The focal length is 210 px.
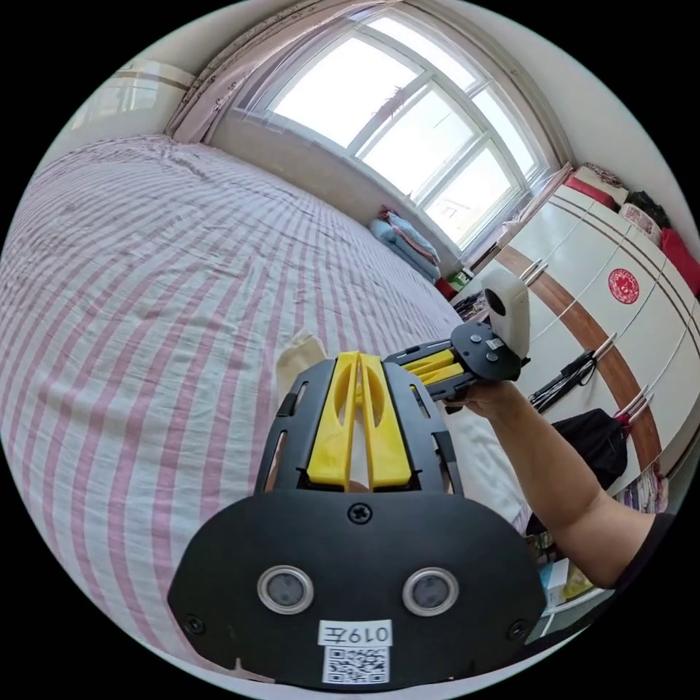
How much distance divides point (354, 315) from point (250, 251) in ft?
1.355

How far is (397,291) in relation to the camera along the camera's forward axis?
49.03 inches

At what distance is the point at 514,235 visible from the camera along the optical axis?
2.765 meters

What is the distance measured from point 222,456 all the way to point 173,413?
0.092 metres

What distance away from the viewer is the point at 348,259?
3.478 feet

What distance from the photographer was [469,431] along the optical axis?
63.9 cm

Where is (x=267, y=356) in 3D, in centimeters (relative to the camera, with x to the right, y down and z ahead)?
(-16.7, 0.3, 38.0)

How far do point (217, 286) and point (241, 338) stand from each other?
16.3cm

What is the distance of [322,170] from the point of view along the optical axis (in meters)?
2.060

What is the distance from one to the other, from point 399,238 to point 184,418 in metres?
2.664

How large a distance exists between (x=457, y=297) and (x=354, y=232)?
8.654 ft

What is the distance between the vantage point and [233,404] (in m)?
0.281

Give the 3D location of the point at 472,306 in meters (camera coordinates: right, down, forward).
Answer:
(1.882, -0.754, 2.866)

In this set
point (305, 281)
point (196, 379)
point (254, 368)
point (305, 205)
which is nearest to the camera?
point (196, 379)

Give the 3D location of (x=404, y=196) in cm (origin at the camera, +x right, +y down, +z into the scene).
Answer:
(83.1, -254.4, 267.3)

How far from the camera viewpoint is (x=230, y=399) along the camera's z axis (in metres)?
0.283

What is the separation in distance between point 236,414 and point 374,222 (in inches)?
119.36

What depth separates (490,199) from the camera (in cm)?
299.3

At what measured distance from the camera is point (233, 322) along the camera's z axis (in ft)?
1.233

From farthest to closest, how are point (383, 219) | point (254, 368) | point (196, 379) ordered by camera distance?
point (383, 219)
point (254, 368)
point (196, 379)

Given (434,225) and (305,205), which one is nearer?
(305,205)

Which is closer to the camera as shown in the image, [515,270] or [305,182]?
[305,182]

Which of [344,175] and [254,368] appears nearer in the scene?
[254,368]
